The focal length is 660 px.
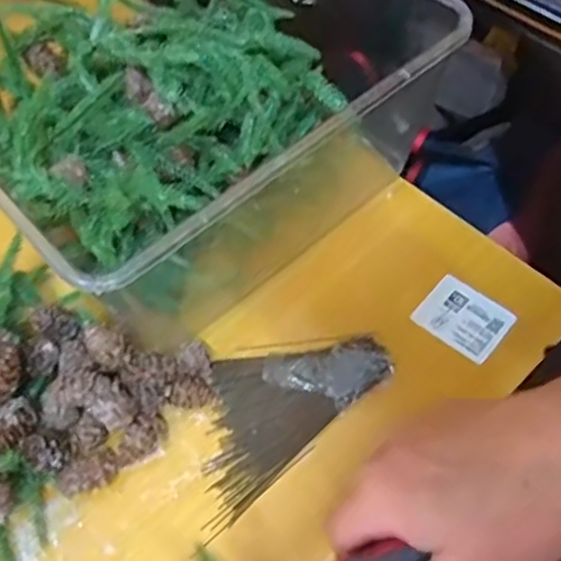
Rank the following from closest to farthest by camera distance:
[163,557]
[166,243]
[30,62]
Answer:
[166,243] → [163,557] → [30,62]

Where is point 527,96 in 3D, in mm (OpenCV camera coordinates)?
(282, -209, 772)

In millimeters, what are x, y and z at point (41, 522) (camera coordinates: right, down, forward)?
(-147, 149, 398)

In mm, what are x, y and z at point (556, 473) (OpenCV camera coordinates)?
(97, 67, 227)

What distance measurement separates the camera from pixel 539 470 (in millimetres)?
229

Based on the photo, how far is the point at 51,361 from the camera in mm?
413

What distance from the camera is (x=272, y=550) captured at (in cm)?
38.4

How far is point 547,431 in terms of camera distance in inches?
9.16

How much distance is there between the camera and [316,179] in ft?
1.691

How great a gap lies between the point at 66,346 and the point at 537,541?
0.989 ft

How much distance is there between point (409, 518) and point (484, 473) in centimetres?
3.3

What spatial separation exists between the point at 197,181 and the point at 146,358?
12.6cm

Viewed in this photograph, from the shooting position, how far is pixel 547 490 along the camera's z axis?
22.7 cm

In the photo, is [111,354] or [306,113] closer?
[111,354]

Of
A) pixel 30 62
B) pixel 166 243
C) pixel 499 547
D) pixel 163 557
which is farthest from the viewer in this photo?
pixel 30 62

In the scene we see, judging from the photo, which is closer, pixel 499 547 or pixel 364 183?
pixel 499 547

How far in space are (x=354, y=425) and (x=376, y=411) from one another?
1.7 cm

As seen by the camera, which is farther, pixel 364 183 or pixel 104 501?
pixel 364 183

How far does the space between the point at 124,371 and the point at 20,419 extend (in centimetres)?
6.6

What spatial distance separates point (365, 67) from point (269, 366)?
0.391 meters

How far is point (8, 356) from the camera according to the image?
0.389 metres

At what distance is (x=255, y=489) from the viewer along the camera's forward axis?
1.346ft

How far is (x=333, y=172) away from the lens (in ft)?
1.701
